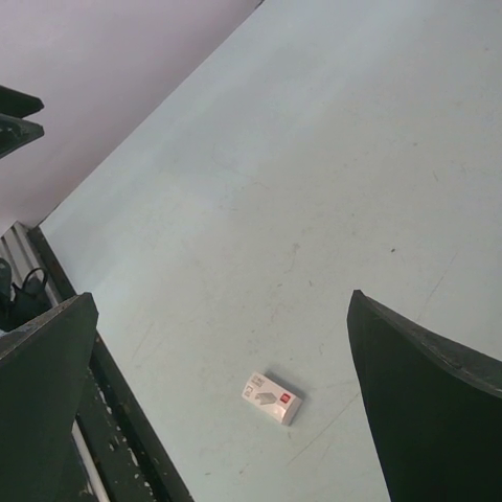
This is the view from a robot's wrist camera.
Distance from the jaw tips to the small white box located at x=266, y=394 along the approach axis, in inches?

3.5 in

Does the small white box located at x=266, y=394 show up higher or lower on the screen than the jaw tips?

Lower

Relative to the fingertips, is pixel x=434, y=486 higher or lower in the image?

Lower

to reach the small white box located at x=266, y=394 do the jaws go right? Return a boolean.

True

